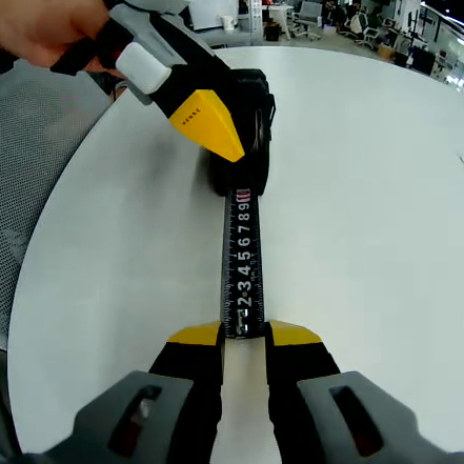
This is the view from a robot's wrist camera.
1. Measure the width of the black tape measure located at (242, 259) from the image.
0.023 m
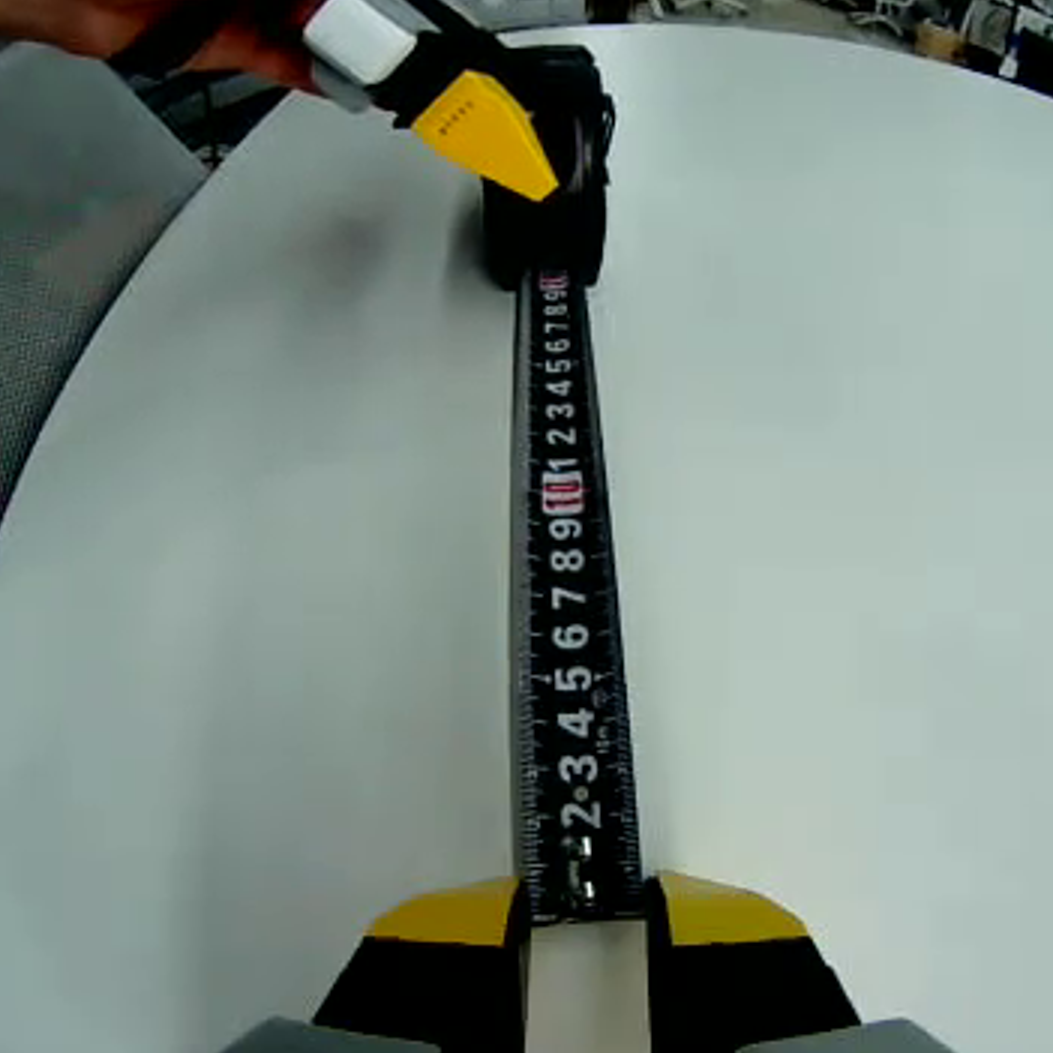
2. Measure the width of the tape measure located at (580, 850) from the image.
0.022 m
